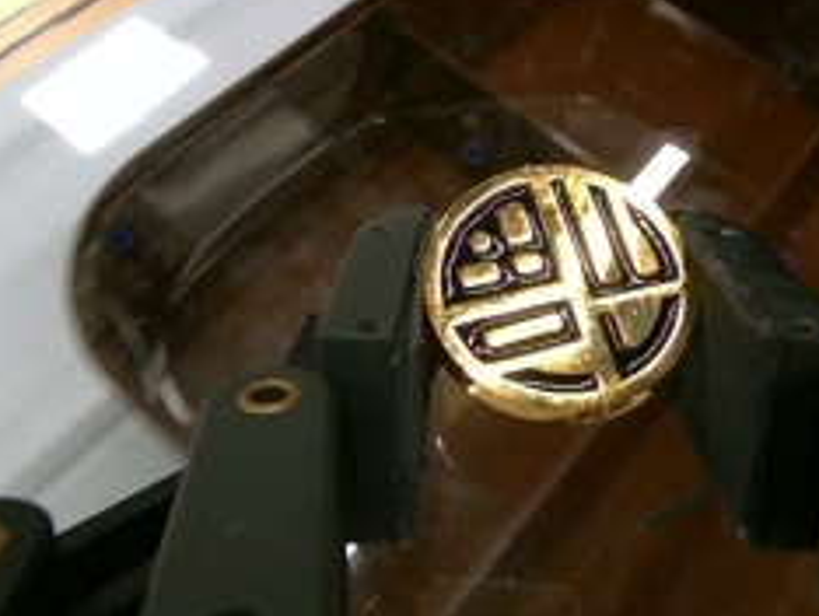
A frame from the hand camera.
Q: How wide is the round gold knob from the gripper's point of view in m? Tell me briefly.
A: About 0.030 meters.
